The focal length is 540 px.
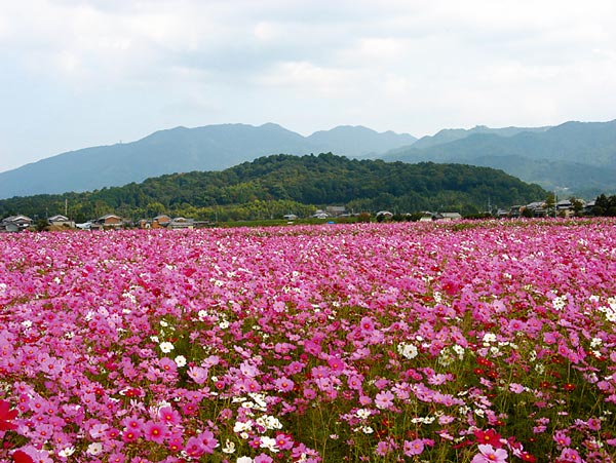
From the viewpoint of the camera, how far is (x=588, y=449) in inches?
119

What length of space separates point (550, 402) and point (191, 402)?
2484mm

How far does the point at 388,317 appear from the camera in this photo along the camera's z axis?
5562 millimetres

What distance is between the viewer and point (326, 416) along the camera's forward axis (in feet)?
12.8

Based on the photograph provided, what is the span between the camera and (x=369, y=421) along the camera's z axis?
3637mm

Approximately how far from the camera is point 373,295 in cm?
576

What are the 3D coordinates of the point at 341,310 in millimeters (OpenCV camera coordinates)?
(363, 859, 5902)

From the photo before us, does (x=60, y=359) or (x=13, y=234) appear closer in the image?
(x=60, y=359)

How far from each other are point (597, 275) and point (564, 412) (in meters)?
2.98

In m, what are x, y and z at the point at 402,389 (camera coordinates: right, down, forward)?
(0.59, 0.99, 3.39)

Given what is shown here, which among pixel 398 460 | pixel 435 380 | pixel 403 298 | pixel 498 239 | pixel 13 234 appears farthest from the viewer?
pixel 13 234

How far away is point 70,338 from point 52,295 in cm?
219

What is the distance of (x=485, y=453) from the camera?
7.43 ft

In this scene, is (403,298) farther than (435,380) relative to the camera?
Yes

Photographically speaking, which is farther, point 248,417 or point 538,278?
point 538,278

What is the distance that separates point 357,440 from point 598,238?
10704mm

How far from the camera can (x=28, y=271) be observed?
7879 millimetres

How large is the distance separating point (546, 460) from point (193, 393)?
2.24m

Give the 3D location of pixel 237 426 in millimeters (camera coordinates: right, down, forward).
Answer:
(-367, 1017, 2830)

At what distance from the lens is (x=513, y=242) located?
37.3 feet

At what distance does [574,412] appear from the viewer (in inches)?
153

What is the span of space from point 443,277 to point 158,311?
346 cm

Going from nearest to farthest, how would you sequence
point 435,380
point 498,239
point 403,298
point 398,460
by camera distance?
1. point 398,460
2. point 435,380
3. point 403,298
4. point 498,239
